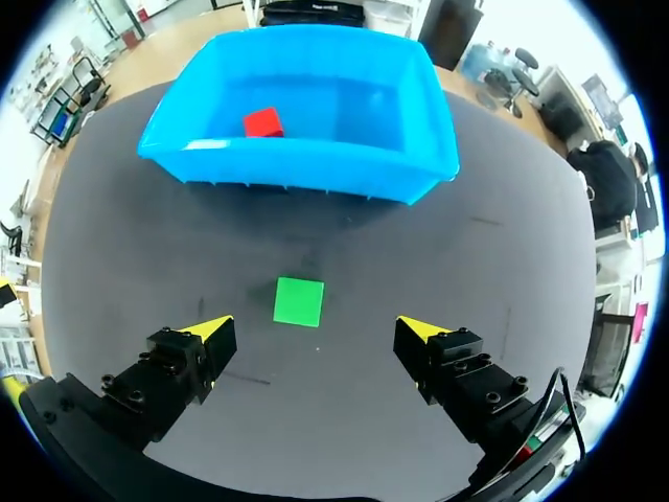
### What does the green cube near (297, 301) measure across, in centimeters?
3.0 cm.

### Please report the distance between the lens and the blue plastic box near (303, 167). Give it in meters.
0.140 m.

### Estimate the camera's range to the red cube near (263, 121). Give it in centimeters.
15.8 cm.

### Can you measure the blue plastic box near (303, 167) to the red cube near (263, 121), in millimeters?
65 mm.

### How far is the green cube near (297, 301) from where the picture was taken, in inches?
5.5 in.

